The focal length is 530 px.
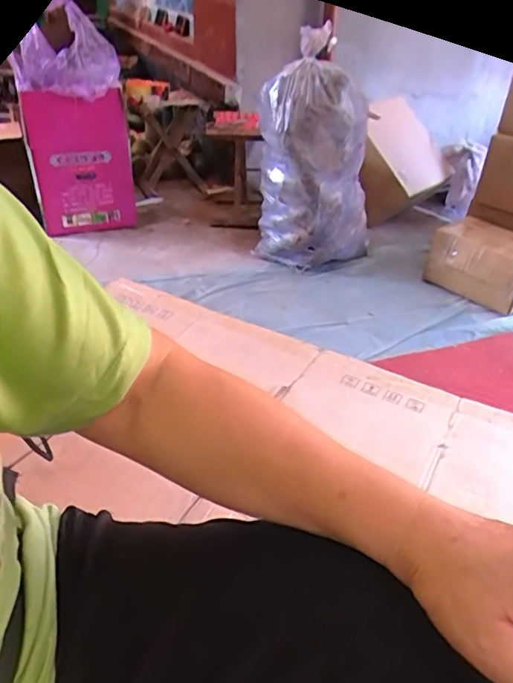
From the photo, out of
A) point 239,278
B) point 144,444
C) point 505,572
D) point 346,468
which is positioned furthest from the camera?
point 239,278

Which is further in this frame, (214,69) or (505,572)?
(214,69)

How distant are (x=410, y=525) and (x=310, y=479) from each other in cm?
5.6

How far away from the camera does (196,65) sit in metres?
2.27

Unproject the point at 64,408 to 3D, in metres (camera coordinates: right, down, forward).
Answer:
(-0.110, 0.039, 0.305)

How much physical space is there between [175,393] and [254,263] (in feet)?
4.32

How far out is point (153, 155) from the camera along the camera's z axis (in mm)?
2268

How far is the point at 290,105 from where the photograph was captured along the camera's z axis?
1375 mm

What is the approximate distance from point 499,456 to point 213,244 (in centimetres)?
113.2

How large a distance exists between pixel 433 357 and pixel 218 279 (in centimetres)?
66.4

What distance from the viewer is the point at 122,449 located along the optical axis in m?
0.34

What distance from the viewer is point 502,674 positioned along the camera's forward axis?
21.7 cm

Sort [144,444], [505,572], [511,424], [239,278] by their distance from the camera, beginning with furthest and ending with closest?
[239,278], [511,424], [144,444], [505,572]

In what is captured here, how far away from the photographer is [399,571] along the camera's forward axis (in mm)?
267

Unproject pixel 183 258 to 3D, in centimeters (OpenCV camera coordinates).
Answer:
(-23.8, -26.9, 172.6)

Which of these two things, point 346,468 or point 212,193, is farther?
point 212,193

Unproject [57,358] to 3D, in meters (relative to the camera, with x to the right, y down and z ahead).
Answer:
(-0.107, 0.009, 0.287)

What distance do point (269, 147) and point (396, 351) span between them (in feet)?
2.19

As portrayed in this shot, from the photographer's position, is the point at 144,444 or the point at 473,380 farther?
the point at 473,380

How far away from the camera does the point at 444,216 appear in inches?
82.78

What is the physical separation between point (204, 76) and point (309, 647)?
2292mm

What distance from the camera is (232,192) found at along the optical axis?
1.90m

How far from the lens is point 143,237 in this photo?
5.980ft
